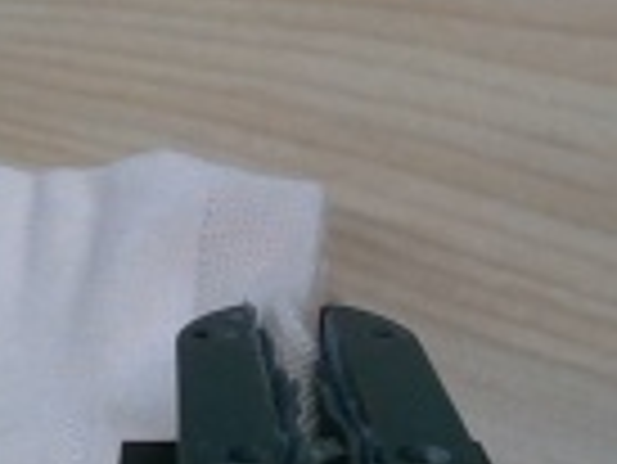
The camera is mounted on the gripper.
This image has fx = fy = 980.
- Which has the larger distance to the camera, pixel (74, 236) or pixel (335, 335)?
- Pixel (74, 236).
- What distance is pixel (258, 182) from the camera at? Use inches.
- 5.0 in.
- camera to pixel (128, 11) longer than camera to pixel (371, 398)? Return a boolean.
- True
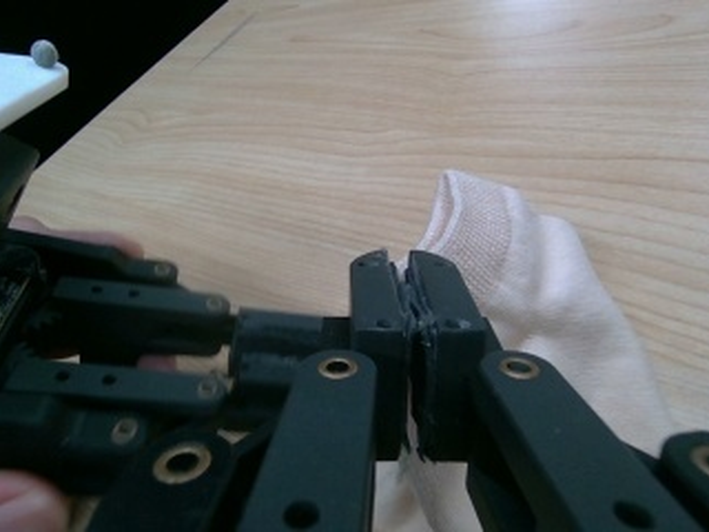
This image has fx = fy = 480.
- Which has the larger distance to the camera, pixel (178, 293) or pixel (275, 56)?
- Pixel (275, 56).
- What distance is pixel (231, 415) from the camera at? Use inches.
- 4.4 in.
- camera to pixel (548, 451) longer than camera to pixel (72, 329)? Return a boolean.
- False
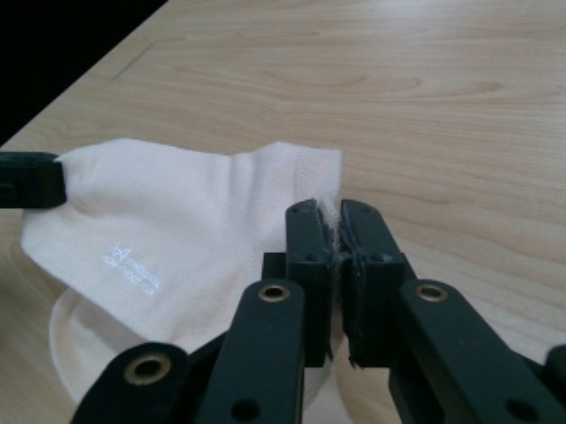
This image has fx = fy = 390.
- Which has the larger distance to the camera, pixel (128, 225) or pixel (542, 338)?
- Pixel (128, 225).
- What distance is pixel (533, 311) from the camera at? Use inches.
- 5.9 in.
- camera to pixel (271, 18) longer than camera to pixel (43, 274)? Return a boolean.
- True
